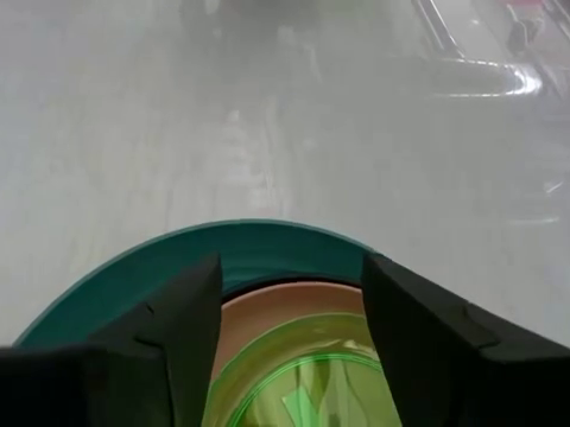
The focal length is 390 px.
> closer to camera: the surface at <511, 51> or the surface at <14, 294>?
The surface at <14, 294> is in front.
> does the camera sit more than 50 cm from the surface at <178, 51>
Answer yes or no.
No
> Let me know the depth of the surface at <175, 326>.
The depth is 6 cm.
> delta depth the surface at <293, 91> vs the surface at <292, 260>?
Around 11 cm deeper.
